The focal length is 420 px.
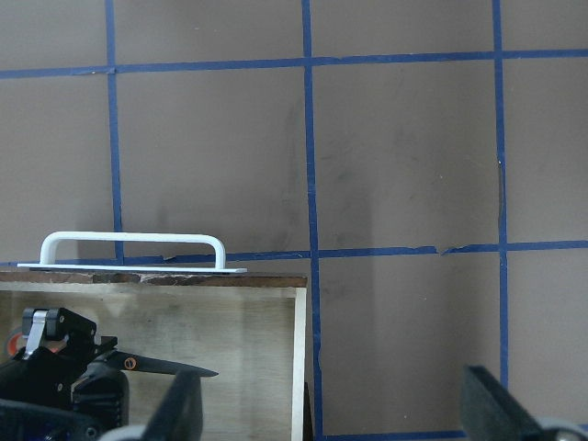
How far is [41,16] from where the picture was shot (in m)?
0.523

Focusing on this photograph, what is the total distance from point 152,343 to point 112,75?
33.1 centimetres

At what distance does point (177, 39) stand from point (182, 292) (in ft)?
1.083

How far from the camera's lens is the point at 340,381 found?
0.540 meters

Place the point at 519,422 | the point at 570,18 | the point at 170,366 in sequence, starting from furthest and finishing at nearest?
the point at 570,18, the point at 170,366, the point at 519,422

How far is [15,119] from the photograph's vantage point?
0.527m

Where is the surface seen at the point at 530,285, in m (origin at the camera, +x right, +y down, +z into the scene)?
(0.293, 0.086, 0.537)

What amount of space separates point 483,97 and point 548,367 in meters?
0.352

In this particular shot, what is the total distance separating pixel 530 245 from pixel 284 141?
0.337 metres

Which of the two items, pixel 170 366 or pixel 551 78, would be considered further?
pixel 551 78

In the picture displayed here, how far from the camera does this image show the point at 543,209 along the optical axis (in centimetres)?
53.4

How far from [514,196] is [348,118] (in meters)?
0.230

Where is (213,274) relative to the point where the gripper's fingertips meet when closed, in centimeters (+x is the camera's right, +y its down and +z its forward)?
(-8.5, -1.1, 20.6)

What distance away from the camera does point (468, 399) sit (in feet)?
0.455

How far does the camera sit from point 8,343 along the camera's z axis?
1.281ft

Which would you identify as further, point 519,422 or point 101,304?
point 101,304

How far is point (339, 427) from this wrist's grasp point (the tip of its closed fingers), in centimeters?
43.7

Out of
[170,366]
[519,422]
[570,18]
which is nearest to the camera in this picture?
[519,422]

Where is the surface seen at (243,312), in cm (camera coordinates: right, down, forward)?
(-5.4, 9.3, 41.6)

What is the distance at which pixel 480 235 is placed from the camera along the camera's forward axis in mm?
535

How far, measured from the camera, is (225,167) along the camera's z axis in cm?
53.0

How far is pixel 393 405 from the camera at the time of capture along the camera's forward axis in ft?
1.777

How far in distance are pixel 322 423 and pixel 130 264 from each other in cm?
31.6

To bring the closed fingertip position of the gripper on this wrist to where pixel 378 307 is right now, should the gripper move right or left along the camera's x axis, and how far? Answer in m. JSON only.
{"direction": "right", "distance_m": 0.090}

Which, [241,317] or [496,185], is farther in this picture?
[496,185]

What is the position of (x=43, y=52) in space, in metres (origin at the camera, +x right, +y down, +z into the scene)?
(-0.317, -0.205, 0.524)

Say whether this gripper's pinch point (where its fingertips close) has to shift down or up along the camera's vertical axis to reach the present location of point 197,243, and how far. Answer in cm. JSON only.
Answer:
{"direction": "up", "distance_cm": 2.7}
